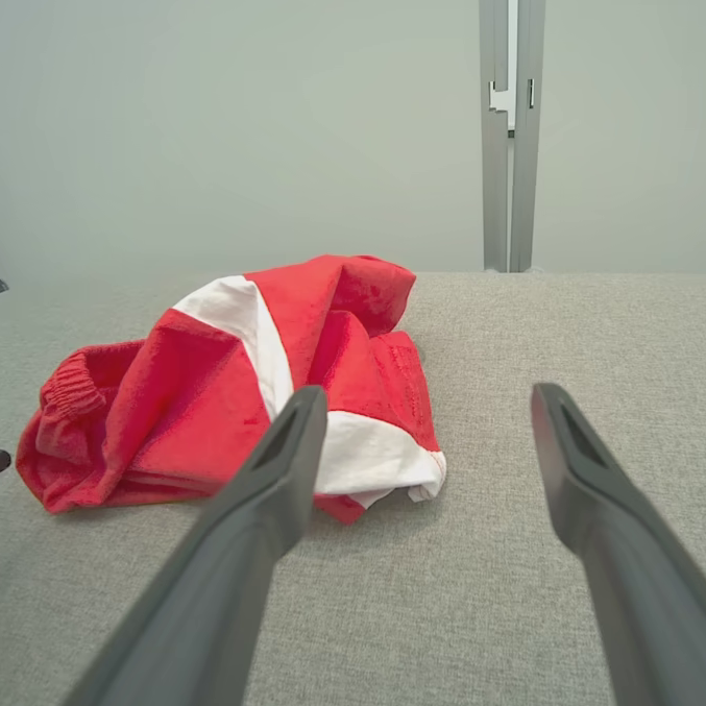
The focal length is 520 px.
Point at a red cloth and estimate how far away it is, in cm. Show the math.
Position in the image: (163, 404)
Opposite edges: (21, 440), (423, 375)
Size in pixels = √((423 - 21)² + (440 - 375)²) = 407 px
True size ≈ 21.4 cm
Depth = focal length × true size / size in pixels = 520 × 21.4 / 407 = 27.3 cm
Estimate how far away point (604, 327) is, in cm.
38.8
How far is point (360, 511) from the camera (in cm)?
25.2
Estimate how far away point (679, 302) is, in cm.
42.3
